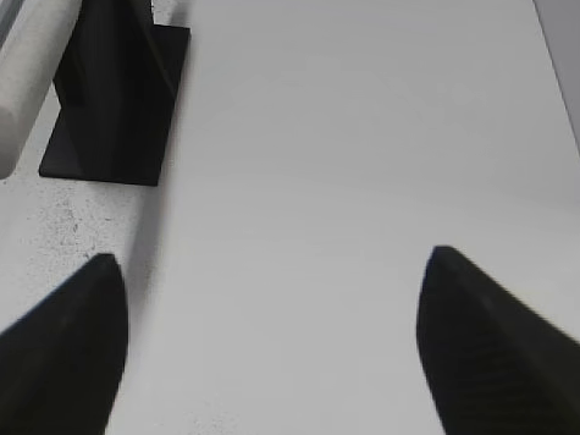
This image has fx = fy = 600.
The distance between the lens and the surface at column 33, row 150 is 40.4 cm.
The surface at column 269, row 45 sits 47.8 cm from the camera.
Given the surface at column 359, row 215 and the surface at column 403, row 62, the farther one from the lens is the surface at column 403, row 62.
The z-distance from the camera to the surface at column 248, row 124 is 43.2 cm.
